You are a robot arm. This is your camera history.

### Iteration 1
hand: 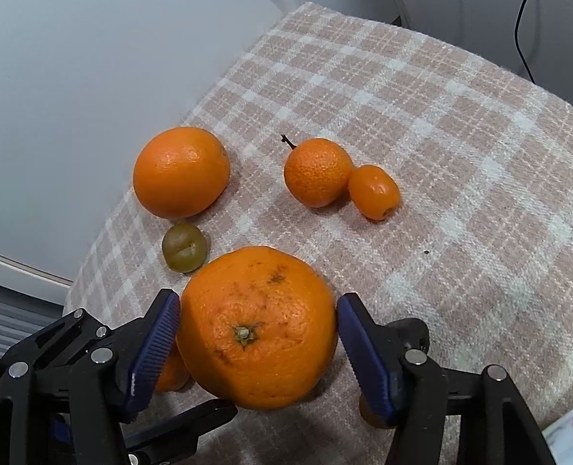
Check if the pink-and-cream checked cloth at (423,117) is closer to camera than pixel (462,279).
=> No.
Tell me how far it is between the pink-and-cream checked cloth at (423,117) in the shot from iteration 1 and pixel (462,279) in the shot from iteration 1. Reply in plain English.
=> They're about 3.7in apart.

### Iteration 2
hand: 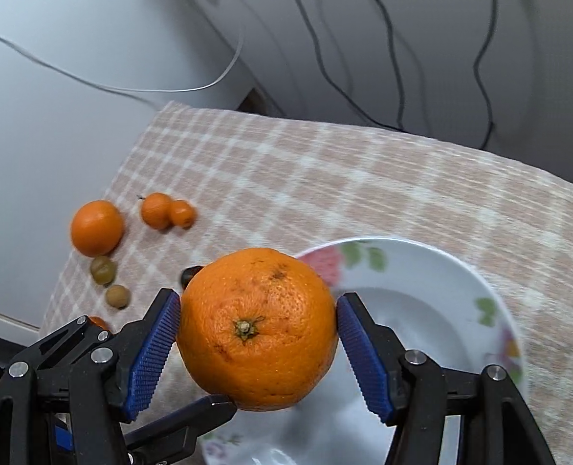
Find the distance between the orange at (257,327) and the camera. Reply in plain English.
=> The depth is 4.1in.
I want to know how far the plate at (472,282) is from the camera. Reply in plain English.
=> It's about 4.8in away.
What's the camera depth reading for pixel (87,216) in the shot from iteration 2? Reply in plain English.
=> About 11.3in from the camera.

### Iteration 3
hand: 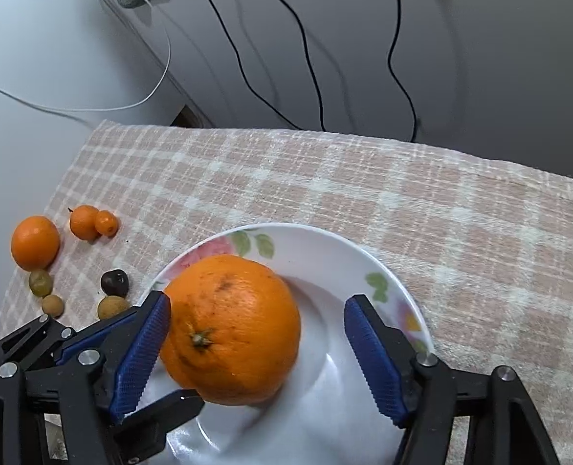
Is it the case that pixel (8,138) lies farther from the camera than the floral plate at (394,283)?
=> Yes.
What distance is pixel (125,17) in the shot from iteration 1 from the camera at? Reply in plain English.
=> 7.5in, roughly.
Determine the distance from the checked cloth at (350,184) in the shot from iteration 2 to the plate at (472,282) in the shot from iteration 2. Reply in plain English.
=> approx 4.6in
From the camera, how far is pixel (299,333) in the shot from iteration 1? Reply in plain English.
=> I'd estimate 4.1in.
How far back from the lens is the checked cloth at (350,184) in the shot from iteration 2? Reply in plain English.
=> About 8.5in.
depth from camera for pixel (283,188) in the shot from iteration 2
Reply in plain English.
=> Depth: 9.5in.
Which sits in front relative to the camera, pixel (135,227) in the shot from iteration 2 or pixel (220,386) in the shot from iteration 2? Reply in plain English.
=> Pixel (220,386) in the shot from iteration 2 sits closer.
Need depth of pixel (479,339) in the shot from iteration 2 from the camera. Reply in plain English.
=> About 4.5in from the camera.
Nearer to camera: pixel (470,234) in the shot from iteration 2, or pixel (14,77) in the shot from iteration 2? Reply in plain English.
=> It's pixel (470,234) in the shot from iteration 2.
